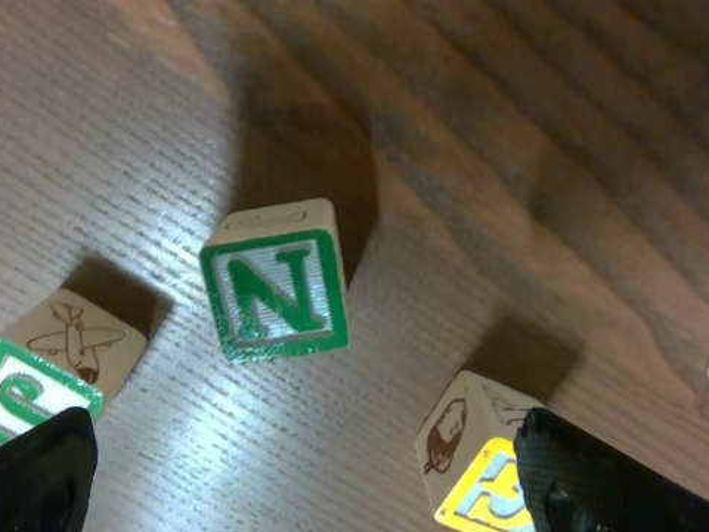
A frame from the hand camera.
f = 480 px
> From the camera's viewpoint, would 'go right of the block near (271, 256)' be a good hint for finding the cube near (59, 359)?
no
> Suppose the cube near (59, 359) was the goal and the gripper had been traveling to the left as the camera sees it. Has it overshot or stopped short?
stopped short
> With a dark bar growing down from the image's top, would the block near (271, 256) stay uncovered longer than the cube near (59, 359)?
no
